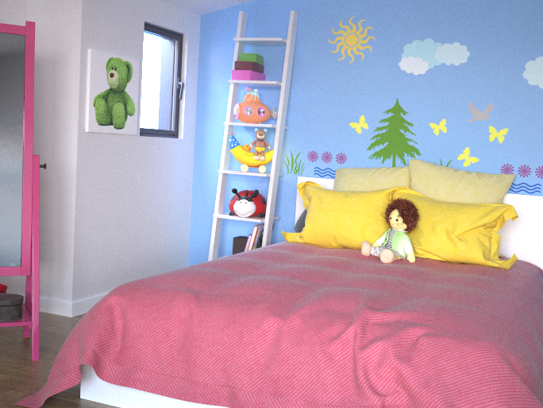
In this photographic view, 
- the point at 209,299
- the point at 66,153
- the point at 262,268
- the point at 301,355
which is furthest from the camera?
the point at 66,153

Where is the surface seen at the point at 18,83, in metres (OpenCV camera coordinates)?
(-1.13, -0.54, 3.20)

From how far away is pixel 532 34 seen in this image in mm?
3949

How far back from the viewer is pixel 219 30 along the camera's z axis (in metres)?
4.77

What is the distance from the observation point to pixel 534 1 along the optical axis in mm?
3933

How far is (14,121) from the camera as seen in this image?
10.5 feet

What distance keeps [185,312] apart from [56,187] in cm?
166

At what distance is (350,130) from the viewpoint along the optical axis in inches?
174

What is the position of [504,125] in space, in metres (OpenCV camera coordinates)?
(1.36, -0.46, 4.04)

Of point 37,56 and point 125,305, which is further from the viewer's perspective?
point 37,56

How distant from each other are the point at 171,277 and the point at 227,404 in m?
0.64

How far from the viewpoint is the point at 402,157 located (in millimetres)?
4298

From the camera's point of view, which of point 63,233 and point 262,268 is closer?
point 262,268

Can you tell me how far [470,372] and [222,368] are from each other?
0.82 metres

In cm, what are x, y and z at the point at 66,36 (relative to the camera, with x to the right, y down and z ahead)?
(-109, -89, 380)

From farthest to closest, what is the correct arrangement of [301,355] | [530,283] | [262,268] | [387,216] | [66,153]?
1. [66,153]
2. [387,216]
3. [530,283]
4. [262,268]
5. [301,355]

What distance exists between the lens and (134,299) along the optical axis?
2637 mm

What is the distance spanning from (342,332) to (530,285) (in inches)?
56.0

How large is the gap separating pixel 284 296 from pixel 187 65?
2559mm

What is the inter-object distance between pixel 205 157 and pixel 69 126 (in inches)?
48.4

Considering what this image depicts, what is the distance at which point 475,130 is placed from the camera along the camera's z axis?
411 centimetres

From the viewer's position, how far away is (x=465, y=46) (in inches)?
162

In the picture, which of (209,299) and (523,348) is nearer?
(523,348)
